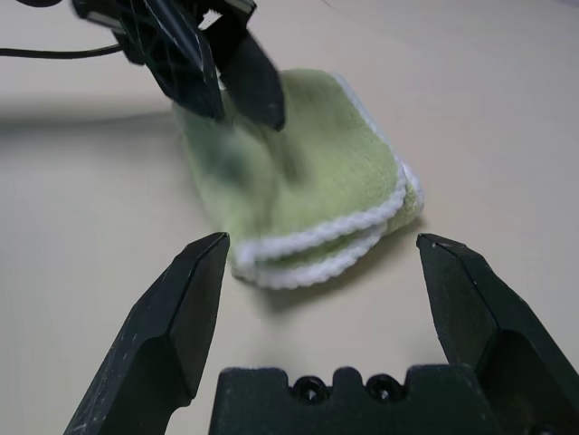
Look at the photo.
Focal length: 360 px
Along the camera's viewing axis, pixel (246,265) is 19.0 centimeters out.
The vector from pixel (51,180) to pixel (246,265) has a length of 14.5 centimeters.
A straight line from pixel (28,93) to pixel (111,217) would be 18.4 centimeters long.
